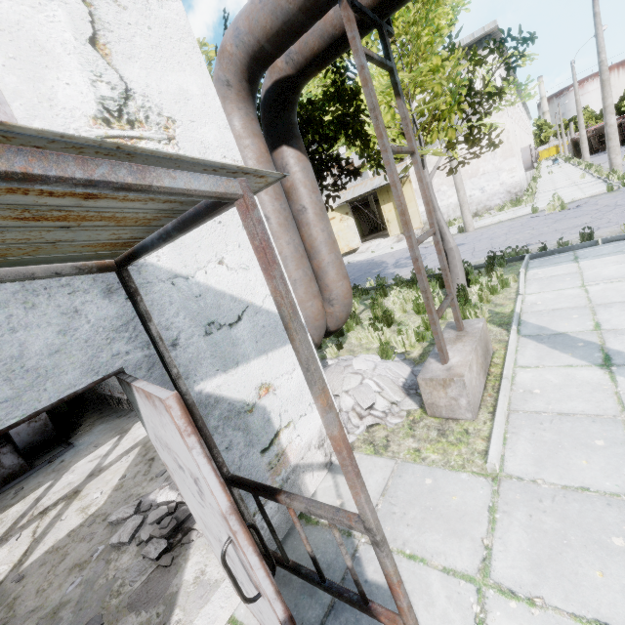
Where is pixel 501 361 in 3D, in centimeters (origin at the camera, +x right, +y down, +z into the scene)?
(284, 74, 470)

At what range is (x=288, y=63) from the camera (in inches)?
172

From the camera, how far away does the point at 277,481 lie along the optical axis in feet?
10.6

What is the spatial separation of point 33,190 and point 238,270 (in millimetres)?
2178

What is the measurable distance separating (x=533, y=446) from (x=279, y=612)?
283 cm

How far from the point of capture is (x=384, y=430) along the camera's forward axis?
4176mm

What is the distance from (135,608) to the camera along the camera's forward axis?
9.48ft

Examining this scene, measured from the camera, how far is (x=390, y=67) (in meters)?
3.88

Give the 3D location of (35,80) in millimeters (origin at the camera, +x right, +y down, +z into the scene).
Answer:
(-1860, -1558, 2100)

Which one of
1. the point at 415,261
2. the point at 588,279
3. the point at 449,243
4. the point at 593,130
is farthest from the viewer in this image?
the point at 593,130

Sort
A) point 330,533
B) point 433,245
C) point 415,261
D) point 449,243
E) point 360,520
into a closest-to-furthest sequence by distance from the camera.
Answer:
point 360,520 < point 330,533 < point 415,261 < point 449,243 < point 433,245

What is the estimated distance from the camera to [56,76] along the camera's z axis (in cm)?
219

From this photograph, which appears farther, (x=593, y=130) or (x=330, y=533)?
(x=593, y=130)

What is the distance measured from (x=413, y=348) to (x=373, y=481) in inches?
125

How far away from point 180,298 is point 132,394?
939 mm

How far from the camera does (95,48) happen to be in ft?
7.93

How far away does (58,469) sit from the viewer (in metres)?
6.46

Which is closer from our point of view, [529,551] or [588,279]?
[529,551]

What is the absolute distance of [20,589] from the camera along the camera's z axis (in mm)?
3650

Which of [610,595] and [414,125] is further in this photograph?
[414,125]

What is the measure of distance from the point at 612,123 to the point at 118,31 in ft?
76.5

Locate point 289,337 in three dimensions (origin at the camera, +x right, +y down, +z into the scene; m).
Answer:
(-0.11, 0.12, 1.50)

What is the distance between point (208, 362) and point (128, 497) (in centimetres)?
343
